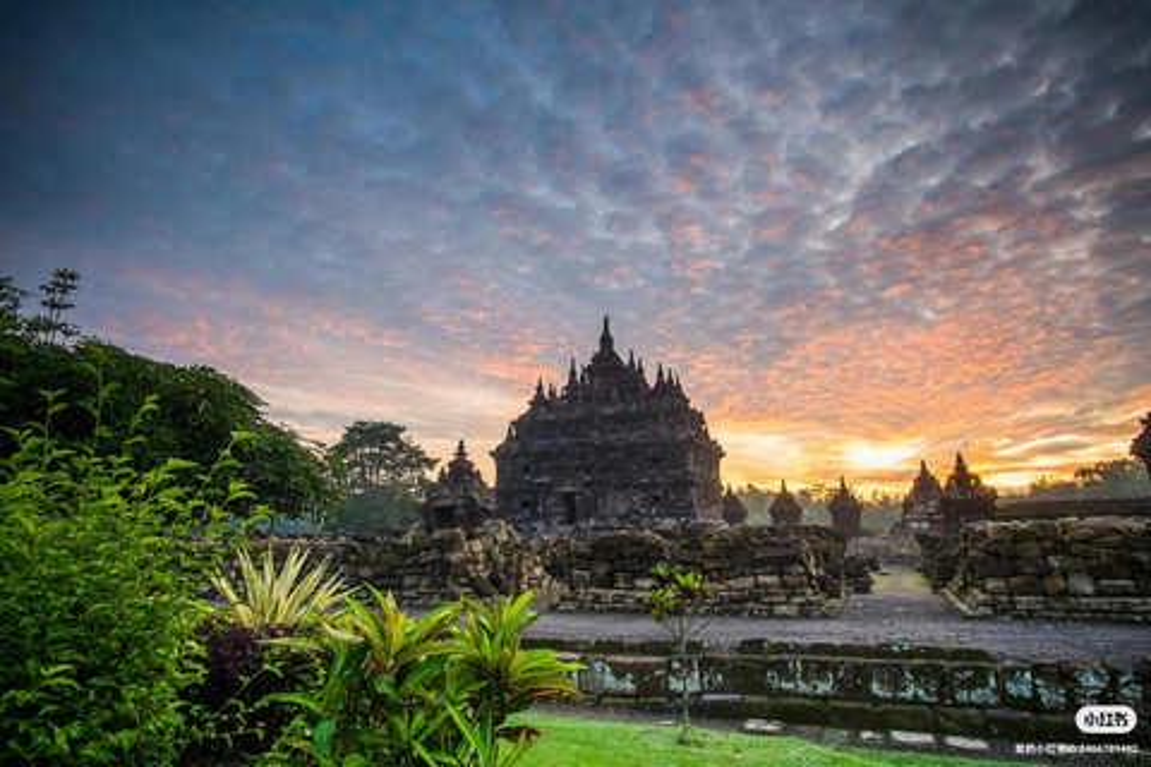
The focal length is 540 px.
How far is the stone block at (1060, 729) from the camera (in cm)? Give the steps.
Edge pixels: (1038, 737), (1084, 736)
Actual size ≈ 33.4 cm
Apparent size = √((1084 − 1038)² + (737 − 736)²) = 46 px
Depth = focal length × actual size / apparent size = 540 × 33.4 / 46 = 392.1 cm
